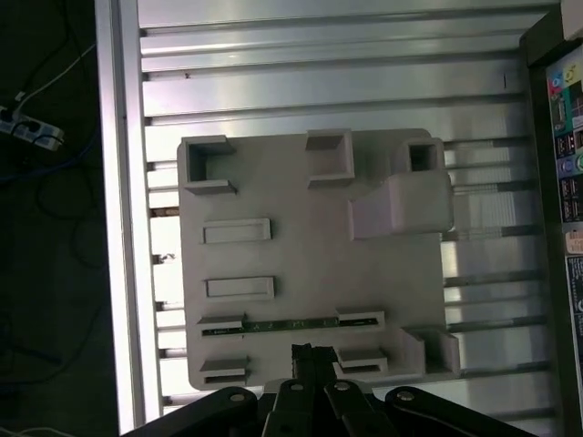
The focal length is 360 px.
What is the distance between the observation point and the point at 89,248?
112.0cm

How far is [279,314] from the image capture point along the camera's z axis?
0.30 m

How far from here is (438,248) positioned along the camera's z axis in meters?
0.31

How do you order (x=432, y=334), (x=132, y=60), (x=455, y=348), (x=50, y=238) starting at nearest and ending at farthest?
(x=455, y=348) → (x=432, y=334) → (x=132, y=60) → (x=50, y=238)

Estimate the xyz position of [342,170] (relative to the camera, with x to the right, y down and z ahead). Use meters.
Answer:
(0.041, -0.042, 0.284)

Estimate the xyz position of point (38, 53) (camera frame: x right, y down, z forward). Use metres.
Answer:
(-0.807, -0.549, 1.146)

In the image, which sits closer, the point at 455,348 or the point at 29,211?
the point at 455,348

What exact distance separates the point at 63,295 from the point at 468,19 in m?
1.24

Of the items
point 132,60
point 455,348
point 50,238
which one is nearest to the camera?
point 455,348

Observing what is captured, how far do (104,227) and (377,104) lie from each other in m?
1.05

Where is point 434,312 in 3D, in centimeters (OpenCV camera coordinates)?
(12.2, 7.5, 30.4)

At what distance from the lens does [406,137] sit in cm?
30.9

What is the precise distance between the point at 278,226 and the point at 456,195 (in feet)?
0.52

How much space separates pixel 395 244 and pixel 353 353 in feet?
0.32

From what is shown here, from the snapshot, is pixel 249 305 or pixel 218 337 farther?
pixel 249 305

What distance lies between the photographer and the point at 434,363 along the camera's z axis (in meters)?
0.28

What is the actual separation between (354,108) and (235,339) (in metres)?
0.22

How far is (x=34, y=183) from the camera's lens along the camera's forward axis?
3.683 feet

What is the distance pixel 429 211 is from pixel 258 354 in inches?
7.71

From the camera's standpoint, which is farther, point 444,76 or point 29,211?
point 29,211

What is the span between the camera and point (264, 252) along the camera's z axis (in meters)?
0.30

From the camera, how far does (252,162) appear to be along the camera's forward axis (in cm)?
30.4

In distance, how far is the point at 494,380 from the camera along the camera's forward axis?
12.13 inches
